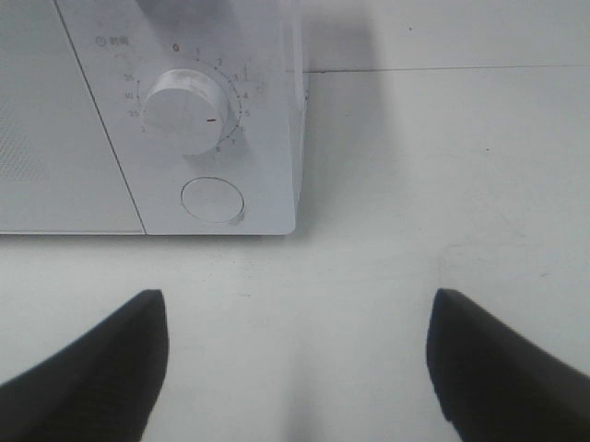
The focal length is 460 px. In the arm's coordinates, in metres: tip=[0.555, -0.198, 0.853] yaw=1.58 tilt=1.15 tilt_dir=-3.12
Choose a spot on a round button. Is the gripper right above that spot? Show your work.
Round button: at (213, 199)
Going straight down, the gripper lands: below the picture
Gap right in the picture ~ -0.046 m
Gap up in the picture ~ 0.124 m
Picture right, in the arm's axes = (cos(yaw), sin(yaw)) = (cos(1.58), sin(1.58)) = (-0.009, 1.000)
Picture up, in the arm's axes = (-sin(yaw), cos(yaw)) = (-1.000, -0.009)
Move = gap right * picture right + gap up * picture up = -0.046 * (-0.009, 1.000) + 0.124 * (-1.000, -0.009) = (-0.124, -0.047) m
New position = tip + move = (0.555, -0.198) + (-0.124, -0.047) = (0.431, -0.245) m
Distance to move = sqrt((-0.124)**2 + (-0.047)**2) = 0.133 m
Lined up (within 0.02 m)? 0.133 >= 0.02, so no
